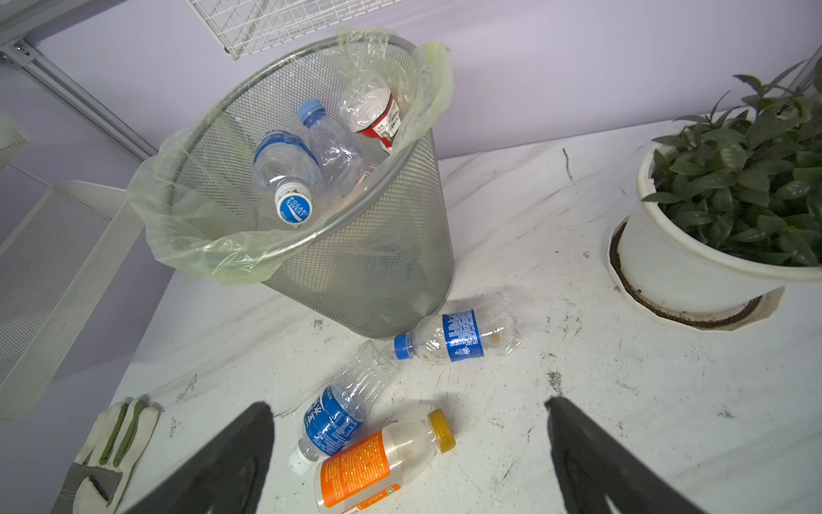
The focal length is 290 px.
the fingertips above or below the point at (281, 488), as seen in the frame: Above.
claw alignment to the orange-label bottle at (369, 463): Left 37 mm, down 246 mm.
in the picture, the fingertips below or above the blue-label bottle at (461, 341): Below.
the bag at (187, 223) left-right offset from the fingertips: Left 184 mm.
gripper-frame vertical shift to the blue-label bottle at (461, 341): Down 162 mm.
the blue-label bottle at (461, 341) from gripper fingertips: 268 mm.
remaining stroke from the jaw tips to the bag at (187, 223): 169 mm.
